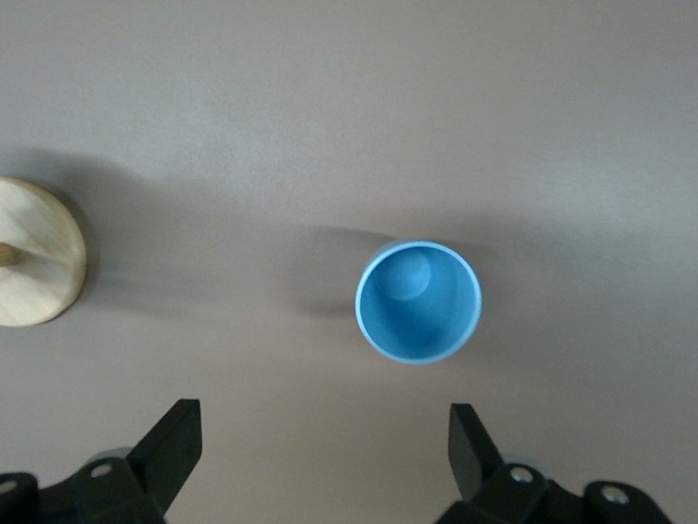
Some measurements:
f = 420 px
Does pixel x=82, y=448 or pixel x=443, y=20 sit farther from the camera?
pixel x=82, y=448
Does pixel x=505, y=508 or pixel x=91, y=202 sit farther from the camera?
pixel x=91, y=202
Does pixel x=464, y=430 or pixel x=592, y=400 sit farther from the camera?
pixel x=592, y=400
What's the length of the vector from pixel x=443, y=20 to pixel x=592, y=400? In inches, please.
13.6 inches
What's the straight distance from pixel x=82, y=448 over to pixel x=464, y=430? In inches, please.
16.0 inches
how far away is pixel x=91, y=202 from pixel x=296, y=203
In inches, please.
6.8 inches
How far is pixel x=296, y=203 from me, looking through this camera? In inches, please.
13.8 inches
